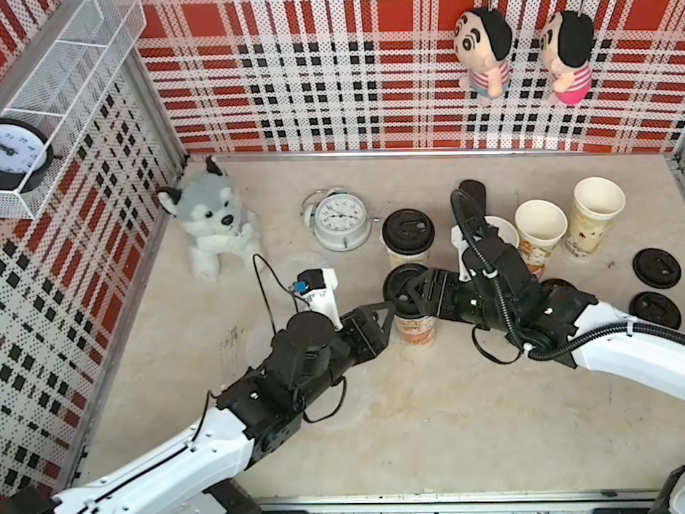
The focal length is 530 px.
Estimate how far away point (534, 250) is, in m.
0.907
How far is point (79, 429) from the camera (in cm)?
89.9
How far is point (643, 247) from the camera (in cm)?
107.8
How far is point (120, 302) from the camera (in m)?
1.040
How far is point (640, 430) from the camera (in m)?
0.850
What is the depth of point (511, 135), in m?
1.273
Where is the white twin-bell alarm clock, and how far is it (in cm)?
(337, 220), 107.0 cm
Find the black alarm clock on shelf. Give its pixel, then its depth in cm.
(13, 156), 65.2 cm
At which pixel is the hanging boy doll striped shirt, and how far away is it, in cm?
(484, 39), 92.5 cm
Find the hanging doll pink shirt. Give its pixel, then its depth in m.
(567, 48), 0.959 m
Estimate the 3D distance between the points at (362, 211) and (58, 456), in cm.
64.7
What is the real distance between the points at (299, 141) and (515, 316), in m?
0.800
